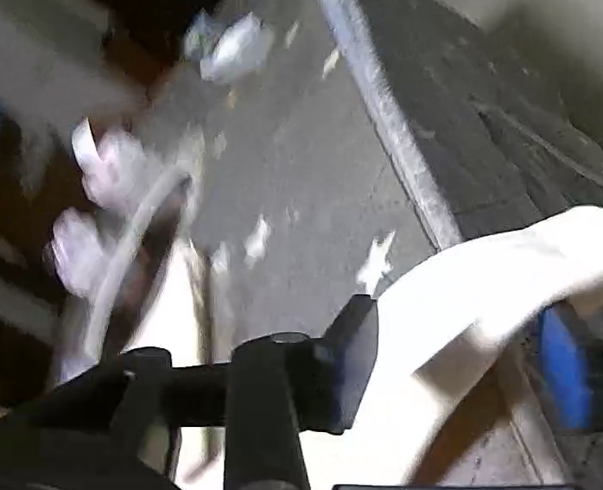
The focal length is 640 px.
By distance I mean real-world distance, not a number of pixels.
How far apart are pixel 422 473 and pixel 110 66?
181.18 inches

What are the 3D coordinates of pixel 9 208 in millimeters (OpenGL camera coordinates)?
(-1906, 168, -3842)

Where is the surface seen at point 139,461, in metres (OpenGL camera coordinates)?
(-0.019, -0.024, -0.068)

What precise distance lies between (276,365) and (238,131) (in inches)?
17.27

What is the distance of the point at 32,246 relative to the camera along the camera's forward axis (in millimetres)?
3997

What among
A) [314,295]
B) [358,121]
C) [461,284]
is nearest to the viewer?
[461,284]

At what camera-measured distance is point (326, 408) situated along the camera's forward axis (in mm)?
101

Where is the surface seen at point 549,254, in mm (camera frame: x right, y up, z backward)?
(60, -3, -148)

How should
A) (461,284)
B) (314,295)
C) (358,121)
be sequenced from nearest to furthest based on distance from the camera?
(461,284) → (314,295) → (358,121)

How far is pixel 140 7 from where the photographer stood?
185.00 inches

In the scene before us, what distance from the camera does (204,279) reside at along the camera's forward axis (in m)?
0.42

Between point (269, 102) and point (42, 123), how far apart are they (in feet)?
14.15

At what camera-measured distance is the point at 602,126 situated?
1092mm

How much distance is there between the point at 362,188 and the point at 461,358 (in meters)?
0.14

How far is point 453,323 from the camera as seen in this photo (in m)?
0.14

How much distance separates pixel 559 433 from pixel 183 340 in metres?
0.27

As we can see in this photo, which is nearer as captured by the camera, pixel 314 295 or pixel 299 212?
pixel 314 295

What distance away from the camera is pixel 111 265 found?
2.678 feet

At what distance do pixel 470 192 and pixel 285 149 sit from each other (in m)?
0.16

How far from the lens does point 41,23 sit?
4.13 meters

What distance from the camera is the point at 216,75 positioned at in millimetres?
739
